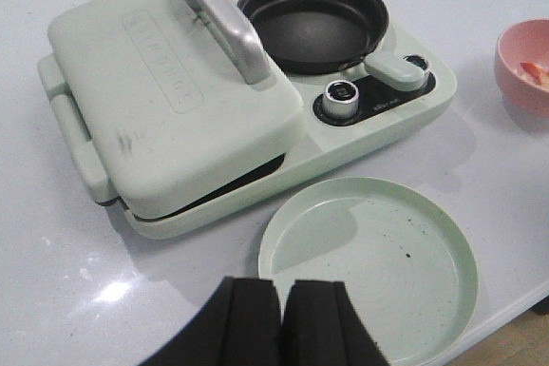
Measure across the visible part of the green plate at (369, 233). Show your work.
Actual size ≈ 18.4 cm
Edges: (281, 207), (469, 318)
Size in the image = √((469 − 281)² + (318 − 207)²) = 218 px
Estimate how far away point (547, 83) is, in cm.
54.0
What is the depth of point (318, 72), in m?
0.474
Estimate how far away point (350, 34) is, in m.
0.522
